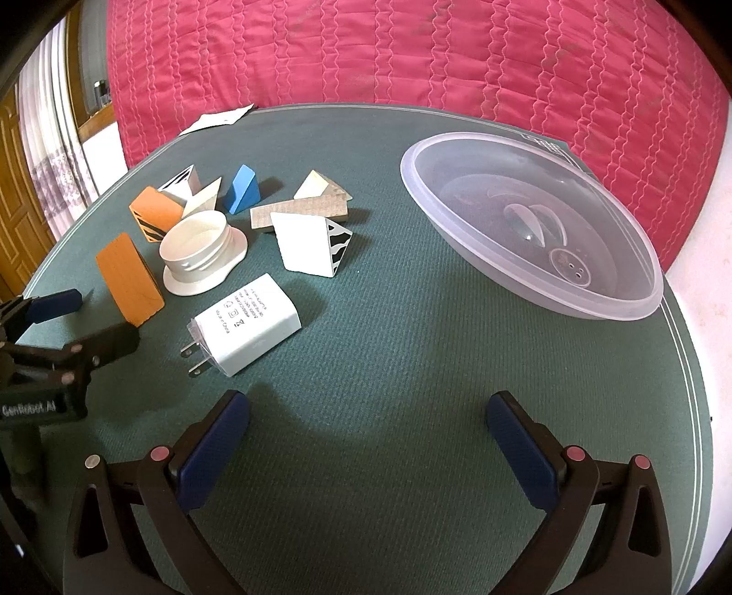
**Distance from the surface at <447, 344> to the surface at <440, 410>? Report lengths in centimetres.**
approx. 3.3 cm

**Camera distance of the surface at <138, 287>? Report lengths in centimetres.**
approx. 12.9 cm

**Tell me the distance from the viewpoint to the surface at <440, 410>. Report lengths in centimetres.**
approx. 11.1 cm

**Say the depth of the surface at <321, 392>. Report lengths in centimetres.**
approx. 11.6 cm

